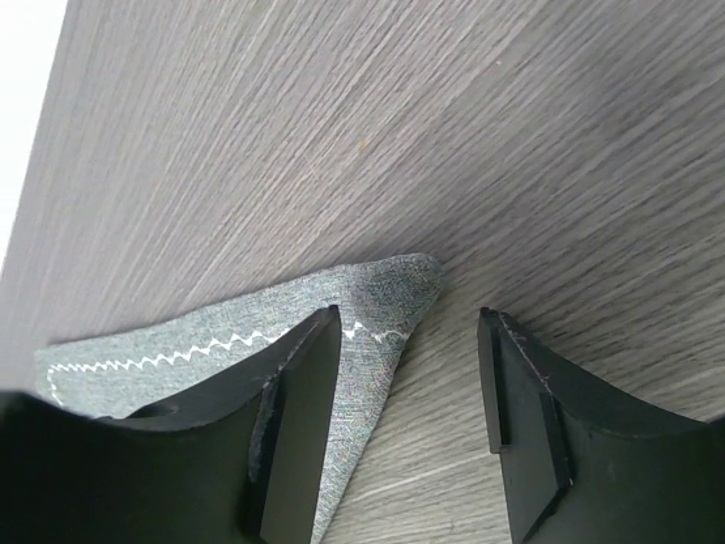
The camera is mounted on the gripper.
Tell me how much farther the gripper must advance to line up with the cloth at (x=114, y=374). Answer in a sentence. Measured along the approach axis, the fingertips are short of the cloth by 85 millimetres.
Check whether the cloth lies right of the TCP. no
